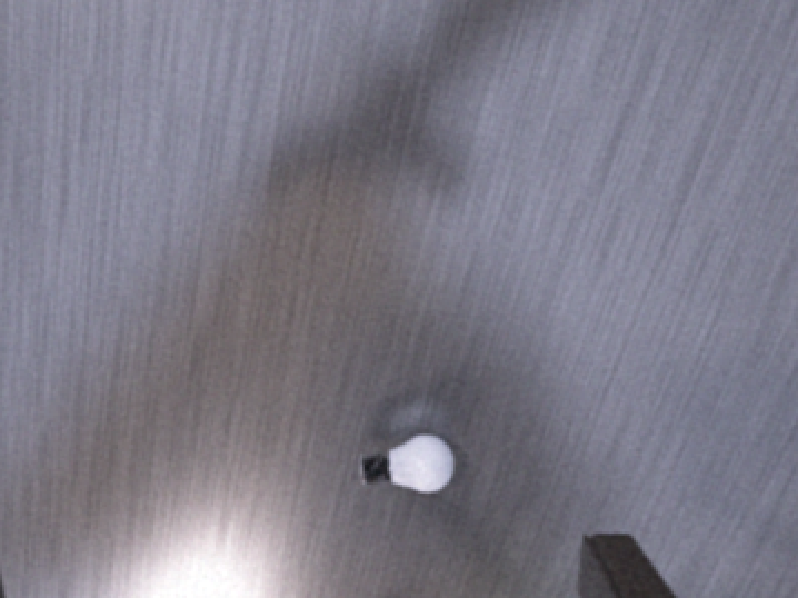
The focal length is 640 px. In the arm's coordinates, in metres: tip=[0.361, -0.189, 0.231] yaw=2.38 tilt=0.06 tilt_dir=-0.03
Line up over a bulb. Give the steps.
Bulb: at (412, 465)
Spot straight below the gripper: (338, 280)
Error right in the picture ≈ 0.027 m
Error up in the picture ≈ -0.066 m
Picture right, in the arm's axes = (cos(yaw), sin(yaw)) = (cos(2.38), sin(2.38)) = (-0.724, 0.690)
Picture up, in the arm's axes = (-sin(yaw), cos(yaw)) = (-0.690, -0.724)
Move = error right × picture right + error up × picture up = 0.027 × (-0.724, 0.690) + (-0.066) × (-0.690, -0.724) = (0.026, 0.066) m
Target = tip + move = (0.361, -0.189) + (0.026, 0.066) = (0.387, -0.123) m
Length of the move = √(0.026² + 0.066²) = 0.071 m
Lined up before moving (within 0.02 m)? 0.071 ≥ 0.02, so no
